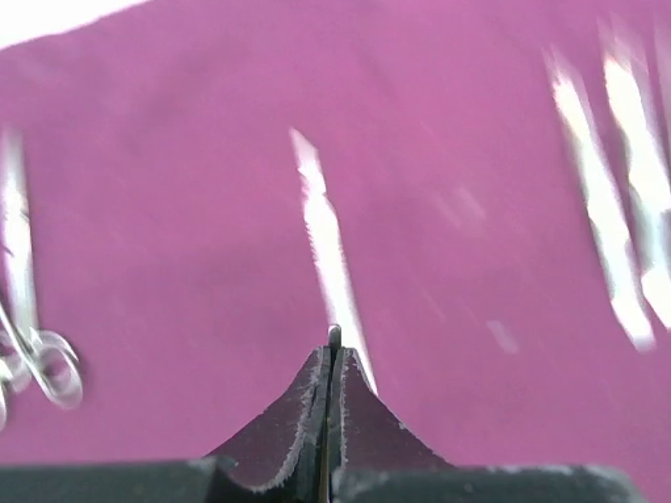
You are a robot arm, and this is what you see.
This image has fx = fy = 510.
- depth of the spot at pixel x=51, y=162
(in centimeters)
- ~26.8 cm
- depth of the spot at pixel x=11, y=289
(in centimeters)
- ~27.6 cm
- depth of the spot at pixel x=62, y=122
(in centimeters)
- ~26.6 cm
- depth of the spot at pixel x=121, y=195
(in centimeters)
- ~26.4 cm
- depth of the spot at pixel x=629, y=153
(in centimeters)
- ~22.4 cm
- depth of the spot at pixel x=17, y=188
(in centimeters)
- ~27.2 cm
